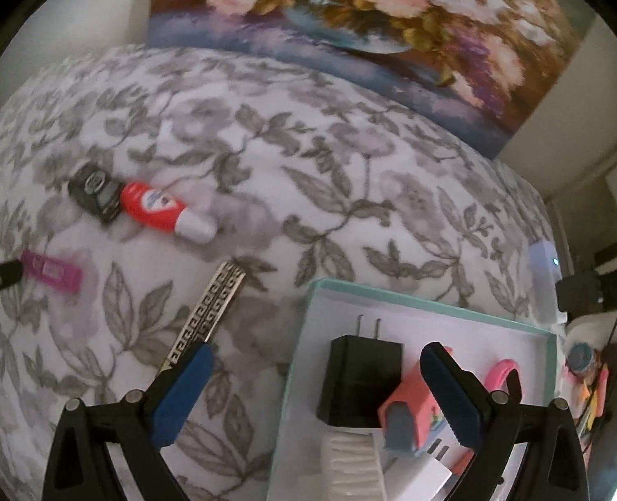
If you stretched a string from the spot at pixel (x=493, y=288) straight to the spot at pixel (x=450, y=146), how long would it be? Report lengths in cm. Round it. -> Approx. 19 centimetres
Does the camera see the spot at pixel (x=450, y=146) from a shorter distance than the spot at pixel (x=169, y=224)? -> No
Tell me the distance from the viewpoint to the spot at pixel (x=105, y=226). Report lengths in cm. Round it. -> Approx. 14 centimetres
